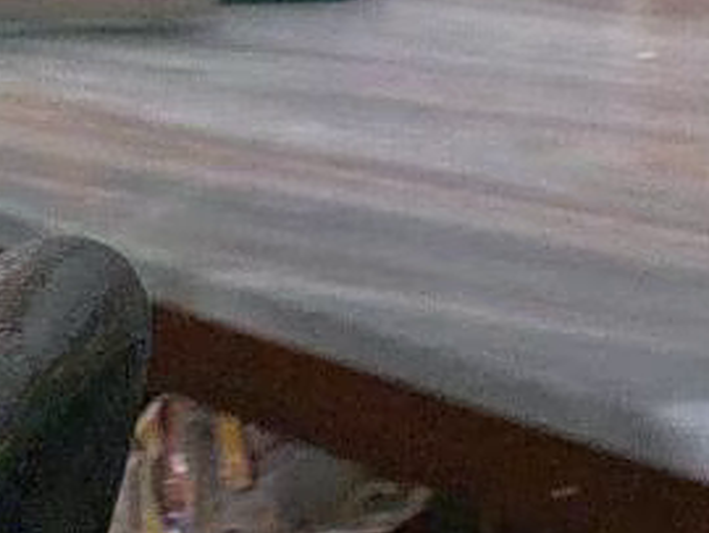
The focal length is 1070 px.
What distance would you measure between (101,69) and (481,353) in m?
0.221

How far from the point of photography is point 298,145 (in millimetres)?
355

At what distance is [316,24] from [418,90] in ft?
0.261

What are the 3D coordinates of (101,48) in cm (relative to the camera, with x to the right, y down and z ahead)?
(-10.1, -8.7, 43.2)

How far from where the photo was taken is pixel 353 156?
0.347 metres

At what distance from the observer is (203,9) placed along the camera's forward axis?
450 mm

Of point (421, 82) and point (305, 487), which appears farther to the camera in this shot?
point (305, 487)

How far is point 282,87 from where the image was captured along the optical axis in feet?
1.296

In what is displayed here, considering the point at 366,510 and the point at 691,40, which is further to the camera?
the point at 366,510

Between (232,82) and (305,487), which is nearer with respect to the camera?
(232,82)

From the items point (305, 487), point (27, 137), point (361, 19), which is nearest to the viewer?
point (27, 137)

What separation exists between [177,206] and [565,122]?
13.6 centimetres

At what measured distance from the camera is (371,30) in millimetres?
445

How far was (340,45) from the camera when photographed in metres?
0.428

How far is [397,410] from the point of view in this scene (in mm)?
290

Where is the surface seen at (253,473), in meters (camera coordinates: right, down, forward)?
(-0.084, 0.175, 0.908)

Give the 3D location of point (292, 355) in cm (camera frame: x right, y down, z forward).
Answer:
(-1.7, 2.5, 30.5)

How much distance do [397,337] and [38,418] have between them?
19.9cm

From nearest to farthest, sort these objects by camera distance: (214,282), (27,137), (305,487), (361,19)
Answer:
(214,282) → (27,137) → (361,19) → (305,487)

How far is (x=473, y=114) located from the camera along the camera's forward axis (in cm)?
37.2

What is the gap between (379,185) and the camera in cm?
33.1

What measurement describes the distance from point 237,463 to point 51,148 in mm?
597

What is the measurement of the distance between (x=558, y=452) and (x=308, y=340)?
0.072 meters
